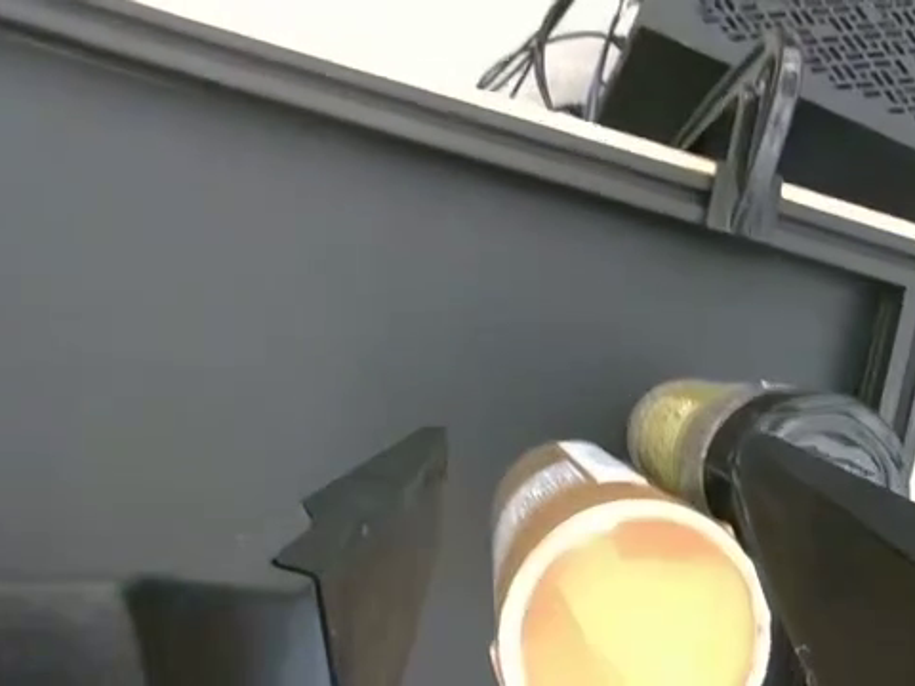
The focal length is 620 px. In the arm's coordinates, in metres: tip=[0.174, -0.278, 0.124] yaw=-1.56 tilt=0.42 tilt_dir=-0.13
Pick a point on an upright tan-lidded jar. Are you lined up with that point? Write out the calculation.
Upright tan-lidded jar: at (626, 584)
Spot straight below the gripper: (548, 414)
Gap right in the image ≈ 0.008 m
Gap up in the image ≈ -0.030 m
Image right, in the arm's axes = (cos(yaw), sin(yaw)) = (cos(-1.56), sin(-1.56)) = (0.011, -1.000)
Image up, in the arm's axes = (-sin(yaw), cos(yaw)) = (1.000, 0.011)
Move = gap right × image right + gap up × image up = 0.008 × (0.011, -1.000) + (-0.030) × (1.000, 0.011) = (-0.030, -0.008) m
New position = tip + move = (0.174, -0.278) + (-0.030, -0.008) = (0.144, -0.286) m
Length of the move = √((-0.030)² + (-0.008)²) = 0.031 m
Lined up (within 0.02 m)? 0.031 ≥ 0.02, so no
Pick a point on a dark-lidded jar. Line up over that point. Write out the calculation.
Dark-lidded jar: at (721, 437)
Spot straight below the gripper: (548, 414)
Gap right in the image ≈ 0.036 m
Gap up in the image ≈ -0.001 m
Image right, in the arm's axes = (cos(yaw), sin(yaw)) = (cos(-1.56), sin(-1.56)) = (0.011, -1.000)
Image up, in the arm's axes = (-sin(yaw), cos(yaw)) = (1.000, 0.011)
Move = gap right × image right + gap up × image up = 0.036 × (0.011, -1.000) + (-0.001) × (1.000, 0.011) = (-0.001, -0.036) m
New position = tip + move = (0.174, -0.278) + (-0.001, -0.036) = (0.173, -0.314) m
Length of the move = √((-0.001)² + (-0.036)²) = 0.036 m
Lined up before moving (within 0.02 m)? 0.036 ≥ 0.02, so no
